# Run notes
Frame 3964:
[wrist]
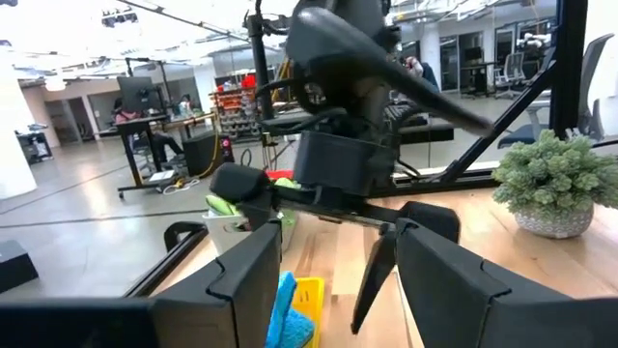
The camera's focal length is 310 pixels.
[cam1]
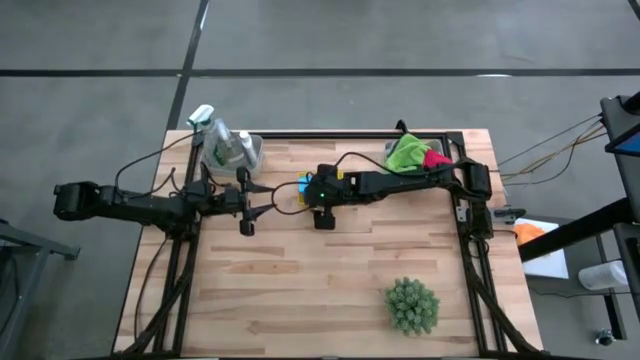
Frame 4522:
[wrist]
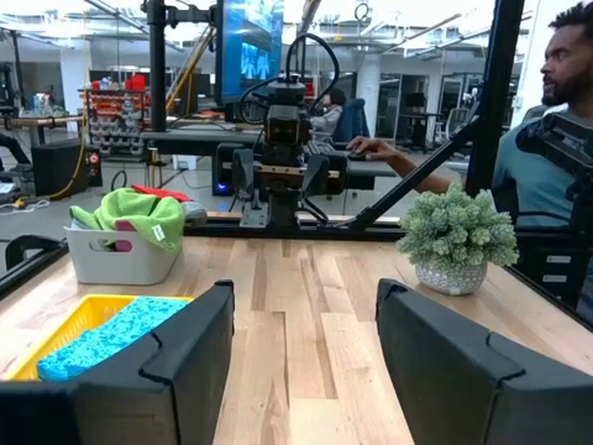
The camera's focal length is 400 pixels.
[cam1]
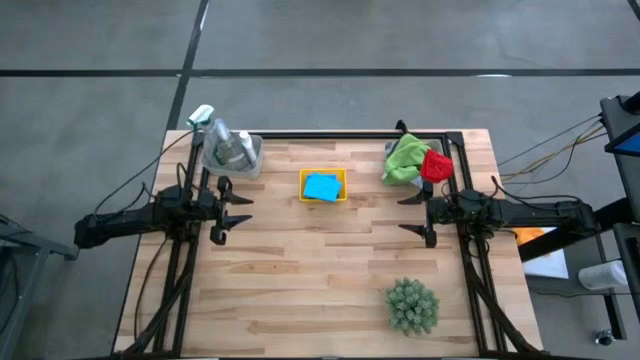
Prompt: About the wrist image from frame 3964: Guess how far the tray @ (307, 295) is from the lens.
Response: In camera coordinates, the tray @ (307, 295) has a depth of 0.35m.

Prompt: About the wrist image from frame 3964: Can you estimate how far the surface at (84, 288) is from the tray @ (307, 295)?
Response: The surface at (84, 288) lies at a distance from the tray @ (307, 295) of about 2.40m.

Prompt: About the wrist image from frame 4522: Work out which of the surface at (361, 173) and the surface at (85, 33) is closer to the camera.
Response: Between the surface at (85, 33) and the surface at (361, 173), the nearer to the camera turns out to be the surface at (361, 173).

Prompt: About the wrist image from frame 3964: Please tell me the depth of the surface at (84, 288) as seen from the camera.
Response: The surface at (84, 288) appears at a camera distance of 2.09m.

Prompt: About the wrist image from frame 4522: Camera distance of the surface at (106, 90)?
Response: The range from the camera to the surface at (106, 90) is 4.70m.

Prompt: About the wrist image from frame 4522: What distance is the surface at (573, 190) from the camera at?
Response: The distance from the camera to the surface at (573, 190) is 0.80m.

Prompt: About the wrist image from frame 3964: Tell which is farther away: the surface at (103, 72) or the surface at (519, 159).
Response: Looking at the surface at (103, 72) and the surface at (519, 159), the one further back is the surface at (103, 72).

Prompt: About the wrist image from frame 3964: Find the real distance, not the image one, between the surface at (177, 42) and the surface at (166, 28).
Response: The distance separating the surface at (177, 42) and the surface at (166, 28) is roughly 0.24m.

